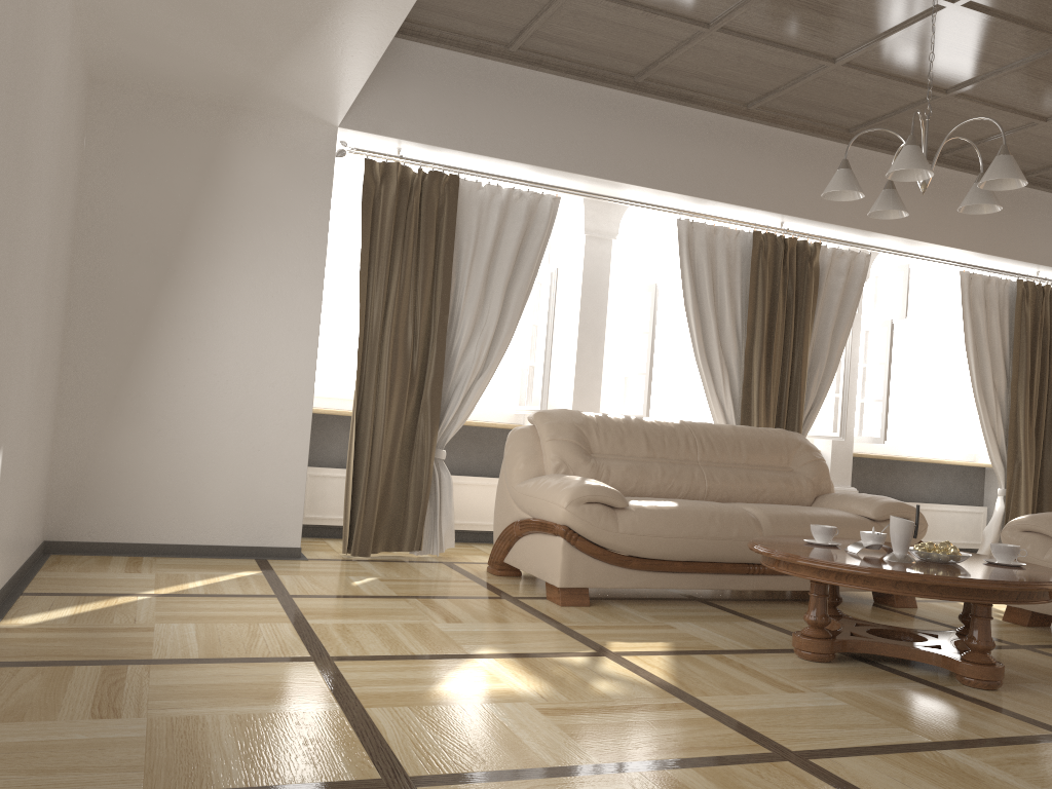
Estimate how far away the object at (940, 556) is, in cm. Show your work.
Edges: (909, 550), (971, 556)
Actual size ≈ 23.5 cm
Apparent size = √((971 − 909)² + (556 − 550)²) = 62 px
Focal length ≈ 910 px
Distance = focal length × actual size ÷ apparent size = 910 × 23.5 ÷ 62 = 344.9 cm
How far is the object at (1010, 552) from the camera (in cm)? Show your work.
Edges: (990, 549), (1025, 554)
Actual size ≈ 13.6 cm
Apparent size = √((1025 − 990)² + (554 − 549)²) = 35 px
Distance = focal length × actual size ÷ apparent size = 910 × 13.6 ÷ 35 = 353.6 cm
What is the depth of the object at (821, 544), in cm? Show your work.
Edges: (803, 540), (839, 547)
Actual size ≈ 15.1 cm
Apparent size = √((839 − 803)² + (547 − 540)²) = 37 px
Distance = focal length × actual size ÷ apparent size = 910 × 15.1 ÷ 37 = 371.4 cm
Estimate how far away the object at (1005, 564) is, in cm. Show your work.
Edges: (984, 562), (1026, 565)
Actual size ≈ 16.5 cm
Apparent size = √((1026 − 984)² + (565 − 562)²) = 42 px
Distance = focal length × actual size ÷ apparent size = 910 × 16.5 ÷ 42 = 357.5 cm
